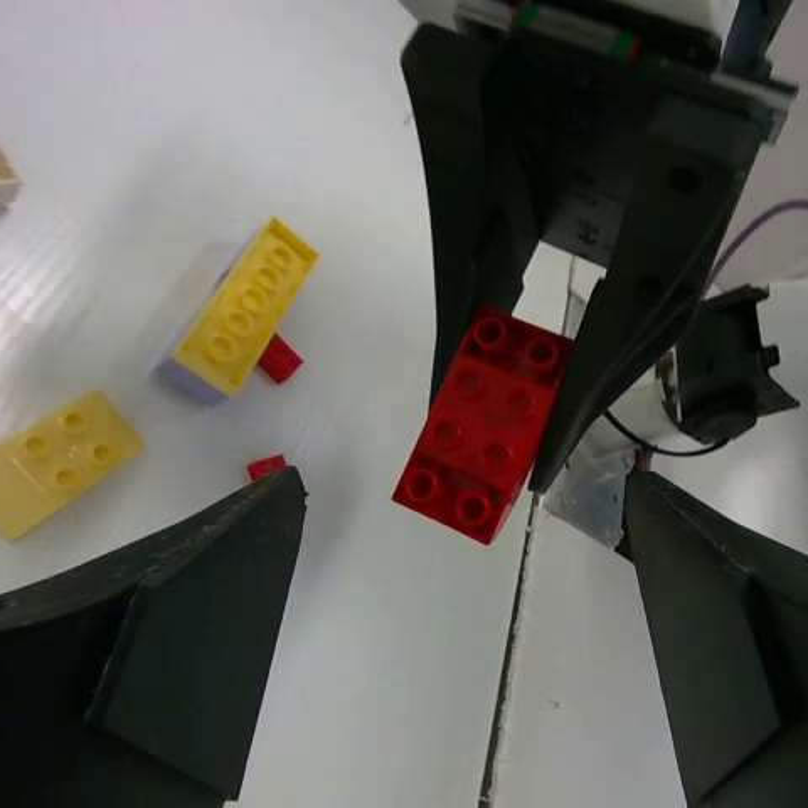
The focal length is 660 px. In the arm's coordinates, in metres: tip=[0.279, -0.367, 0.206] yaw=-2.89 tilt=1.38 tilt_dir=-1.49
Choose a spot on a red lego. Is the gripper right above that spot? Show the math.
Red lego: pixel (472, 462)
Going straight down, the gripper lands at: (168, 598)
Error right in the image ≈ 0.022 m
Error up in the image ≈ 0.019 m
Image right, in the arm's axes = (cos(yaw), sin(yaw)) = (cos(-2.89), sin(-2.89)) = (-0.969, -0.249)
Image up, in the arm's axes = (-sin(yaw), cos(yaw)) = (0.249, -0.969)
Move = error right · image right + error up · image up = 0.022 · (-0.969, -0.249) + 0.019 · (0.249, -0.969) = (-0.017, -0.024) m
New position = tip + move = (0.279, -0.367) + (-0.017, -0.024) = (0.262, -0.391) m
Distance to move = √((-0.017)² + (-0.024)²) = 0.029 m
Lined up (within 0.02 m)? 0.029 ≥ 0.02, so no
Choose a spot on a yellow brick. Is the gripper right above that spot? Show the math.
Yellow brick: pixel (53, 462)
Going straight down, the gripper lands at: (168, 598)
Error right in the image ≈ -0.058 m
Error up in the image ≈ 0.042 m
Image right, in the arm's axes = (cos(yaw), sin(yaw)) = (cos(-2.89), sin(-2.89)) = (-0.969, -0.249)
Image up, in the arm's axes = (-sin(yaw), cos(yaw)) = (0.249, -0.969)
Move = error right · image right + error up · image up = -0.058 · (-0.969, -0.249) + 0.042 · (0.249, -0.969) = (0.067, -0.026) m
New position = tip + move = (0.279, -0.367) + (0.067, -0.026) = (0.346, -0.393) m
Distance to move = √(0.067² + (-0.026)²) = 0.072 m
Lined up (within 0.02 m)? 0.072 ≥ 0.02, so no
